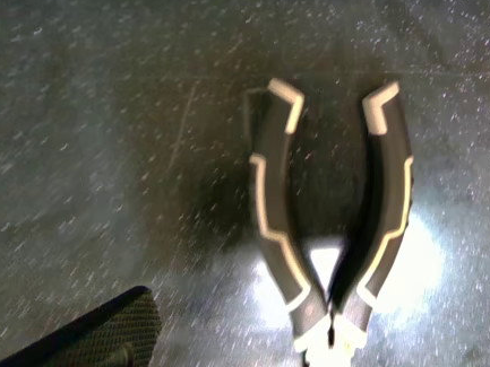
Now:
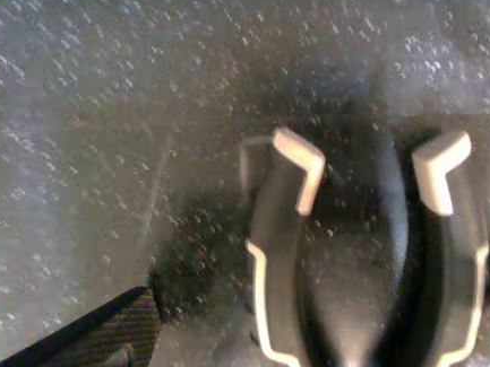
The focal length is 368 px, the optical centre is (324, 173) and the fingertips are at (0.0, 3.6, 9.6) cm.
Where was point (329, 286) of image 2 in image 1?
[307, 196]
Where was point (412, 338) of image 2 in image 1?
[364, 232]
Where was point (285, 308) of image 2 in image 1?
[278, 200]
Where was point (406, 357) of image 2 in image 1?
[361, 241]
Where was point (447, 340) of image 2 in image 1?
[387, 222]
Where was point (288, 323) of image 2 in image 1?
[281, 211]
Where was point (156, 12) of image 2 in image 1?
[186, 0]
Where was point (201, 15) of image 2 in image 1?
[217, 2]
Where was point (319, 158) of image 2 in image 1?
[301, 97]
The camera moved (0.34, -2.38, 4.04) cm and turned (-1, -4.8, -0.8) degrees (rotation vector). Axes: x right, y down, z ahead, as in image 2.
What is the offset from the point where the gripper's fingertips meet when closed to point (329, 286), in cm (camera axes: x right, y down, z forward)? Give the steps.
Match in image 1: (307, 196)
Lens distortion: small
Corrected for the turn = (307, 196) rotated by (1, 4.8, 0.8) degrees = (338, 190)
Disparity in y = 190 - 286 = -96 px
Pixels from centre = 190 - 173 = 17 px
Depth = (focal length * move down - pixels from centre * move ahead) / disparity = (368 * (-2.38) - 17 * 4.04) / (-96) = (-875.84 - 68.68) / (-96) = -944.52 / (-96) = 9.8 cm
Right of the camera = (x - centre x) * depth / focal length = (329 - 324) * 9.8 / 368 = 0.1 cm
Down from the camera = (y - centre y) * depth / focal length = (286 - 173) * 9.8 / 368 = 3.0 cm
From the fingertips = (right, down, depth) - fingertips = (0.1, 3.0, 9.8) - (0.0, 3.6, 9.6) = (0.1, -0.6, 0.2) cm
Would the fingertips close on that exact spot? yes
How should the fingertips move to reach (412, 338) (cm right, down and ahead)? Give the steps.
Match in image 1: (364, 232)
Lens distortion: small
Corrected for the turn = (364, 232) rotated by (1, 4.8, 0.8) degrees = (395, 227)
Disparity in y = 227 - 338 = -111 px
Pixels from centre = 227 - 173 = 54 px
Depth = (focal length * move down - pixels from centre * move ahead) / disparity = (368 * (-2.38) - 54 * 4.04) / (-111) = (-875.84 - 218.16) / (-111) = -1094 / (-111) = 9.9 cm
Right of the camera = (x - centre x) * depth / focal length = (412 - 324) * 9.9 / 368 = 2.4 cm
Down from the camera = (y - centre y) * depth / focal length = (338 - 173) * 9.9 / 368 = 4.4 cm
From the fingertips = (right, down, depth) - fingertips = (2.4, 4.4, 9.9) - (0.0, 3.6, 9.6) = (2.4, 0.8, 0.3) cm
Would the fingertips close on that exact spot? maybe
